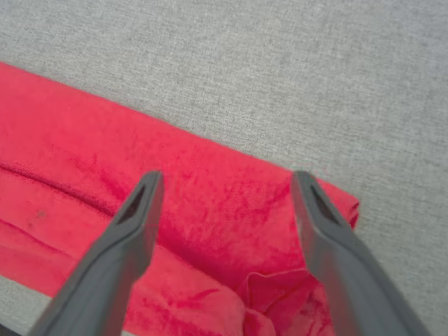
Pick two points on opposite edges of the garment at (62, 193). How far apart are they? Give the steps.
Actual size ≈ 12.4 cm
Edge pixels: (23, 284), (103, 99)
Apparent size = sqrt((103 - 23)^2 + (284 - 99)^2) = 202 px
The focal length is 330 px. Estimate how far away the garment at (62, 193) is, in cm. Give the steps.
Distance from the camera = focal length * actual size / apparent size = 330 * 12.4 / 202 = 20.3 cm
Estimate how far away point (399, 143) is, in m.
0.178
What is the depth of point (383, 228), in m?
0.171
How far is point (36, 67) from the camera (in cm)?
22.1
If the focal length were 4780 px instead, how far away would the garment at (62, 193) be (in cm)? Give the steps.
Distance from the camera = focal length * actual size / apparent size = 4780 * 12.4 / 202 = 293.4 cm
